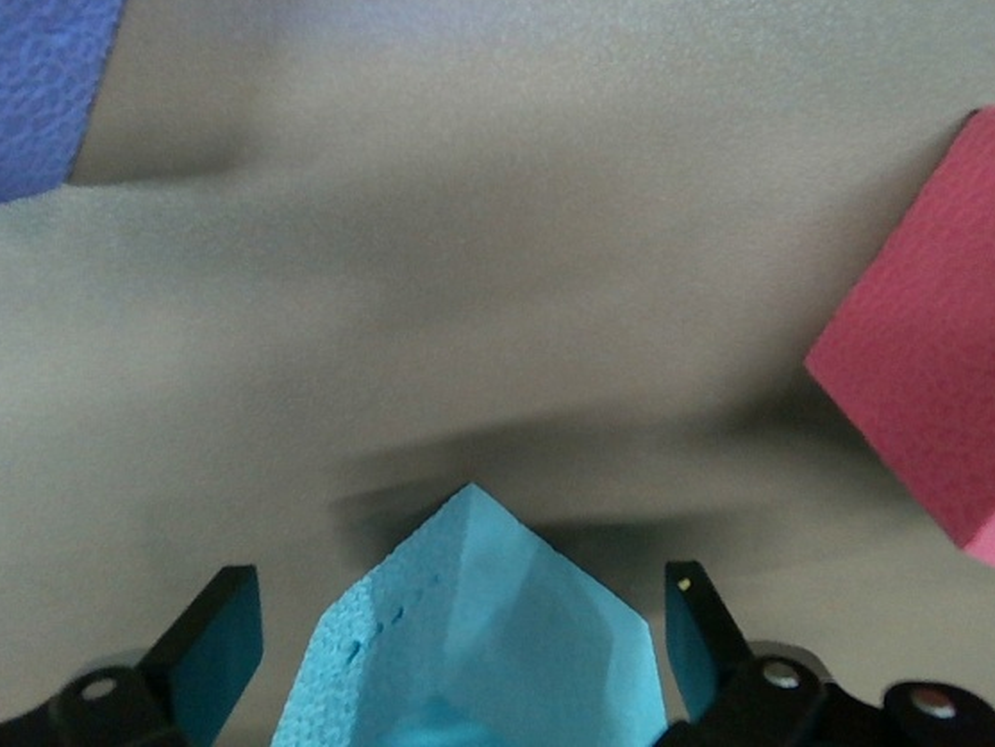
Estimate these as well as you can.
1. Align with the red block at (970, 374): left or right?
Right.
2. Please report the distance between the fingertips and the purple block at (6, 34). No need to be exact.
14 cm.
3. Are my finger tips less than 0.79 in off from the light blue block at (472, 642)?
No.
